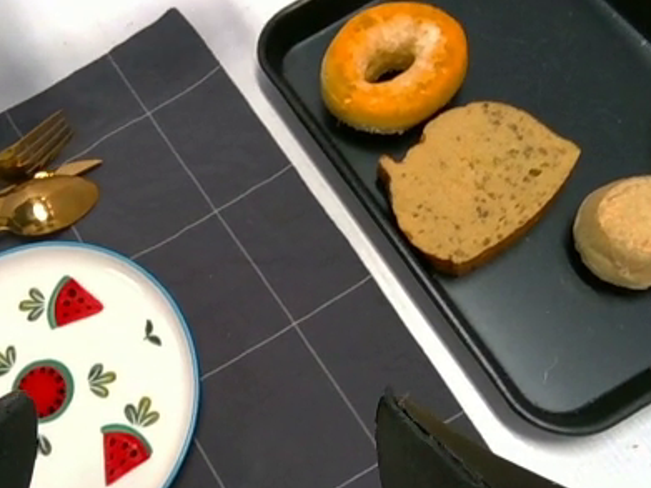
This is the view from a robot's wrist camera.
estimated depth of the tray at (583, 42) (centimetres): 43
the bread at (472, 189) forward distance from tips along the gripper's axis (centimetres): 23
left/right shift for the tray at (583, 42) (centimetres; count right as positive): 24
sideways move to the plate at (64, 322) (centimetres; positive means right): -10
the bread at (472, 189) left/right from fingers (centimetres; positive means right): 15
